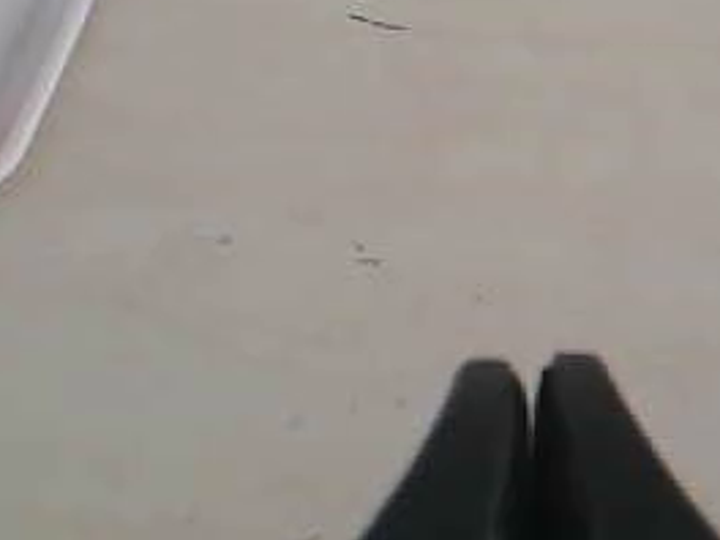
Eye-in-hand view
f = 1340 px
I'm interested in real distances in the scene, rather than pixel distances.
Prompt: Work out how far the spot at pixel <252, 301> is from the spot at pixel <64, 260>.
Response: 2.3 in.

Prompt: Work out how far the spot at pixel <377, 170> is from the spot at pixel <645, 530>.
Response: 13.1 in.

Prompt: Work out how far the spot at pixel <124, 31> is from the spot at pixel <72, 159>.
Response: 2.8 in.

Prompt: Of the two, the spot at pixel <252, 301> and the spot at pixel <124, 31>, which one is farther back?
Response: The spot at pixel <124, 31>.

Prompt: Less than 20 in between the lens and the spot at pixel <377, 170>?
Response: Yes.

Prompt: Find the depth of the spot at pixel <225, 165>.
Response: 16.7 in.

Prompt: How far away does the spot at pixel <645, 530> sit from the point where this was shot?
Response: 3.5 in.

Prompt: What's the range from the camera to the spot at pixel <64, 260>?
Response: 15.7 in.

